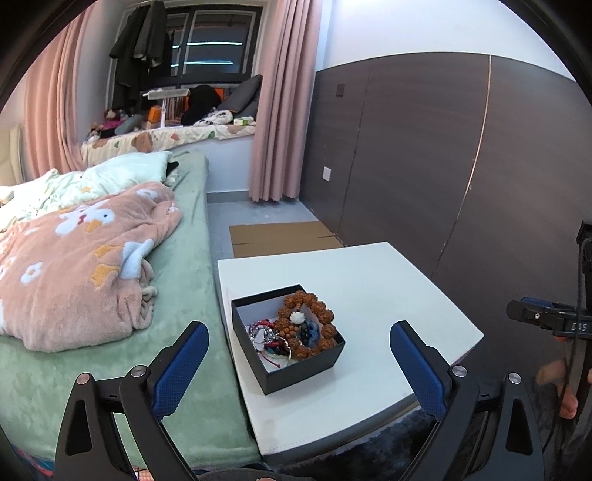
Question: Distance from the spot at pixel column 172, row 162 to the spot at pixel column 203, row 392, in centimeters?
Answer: ~97.9 centimeters

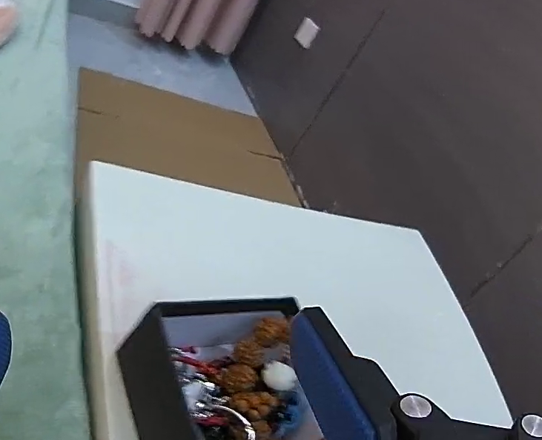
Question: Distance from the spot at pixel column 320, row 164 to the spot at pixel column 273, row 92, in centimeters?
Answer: ~40.6 centimeters

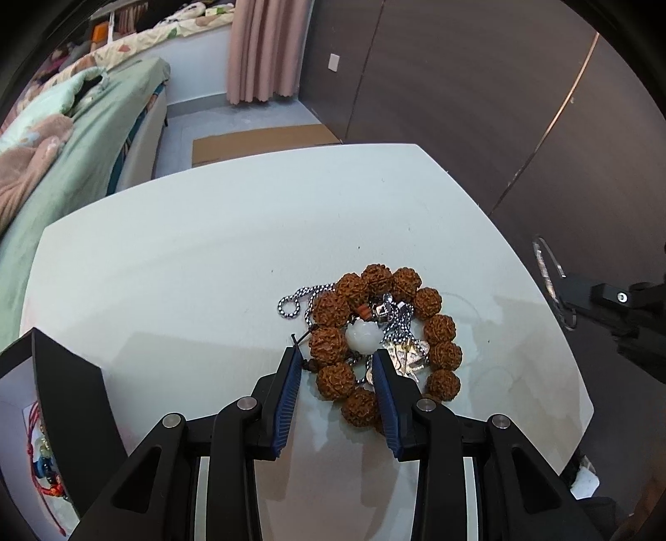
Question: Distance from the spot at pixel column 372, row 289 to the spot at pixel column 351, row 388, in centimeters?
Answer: ~5.4 centimeters

